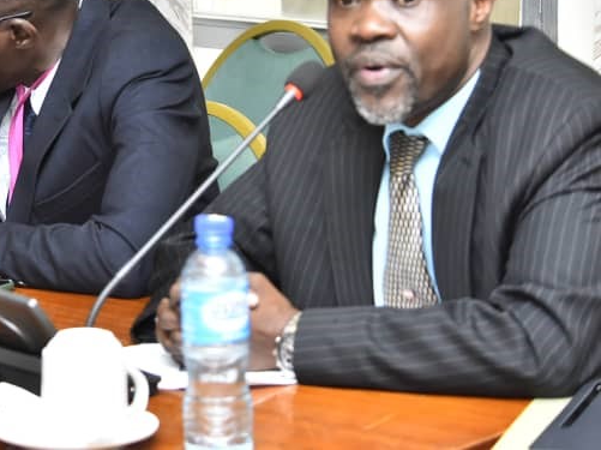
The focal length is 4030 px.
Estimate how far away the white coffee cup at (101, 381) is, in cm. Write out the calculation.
Opposite edges: (40, 384), (147, 384)
Physical size across the view ≈ 9.5 cm
Size in the image = 147 − 40 = 107 px
Distance from the camera = focal length × physical size / size in the image = 4030 × 9.5 / 107 = 357.8 cm
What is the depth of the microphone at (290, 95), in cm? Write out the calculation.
Opposite edges: (318, 62), (88, 313)
Physical size across the view ≈ 31.5 cm
Size in the image = √((318 − 88)² + (313 − 62)²) = 340 px
Distance from the camera = focal length × physical size / size in the image = 4030 × 31.5 / 340 = 373.4 cm
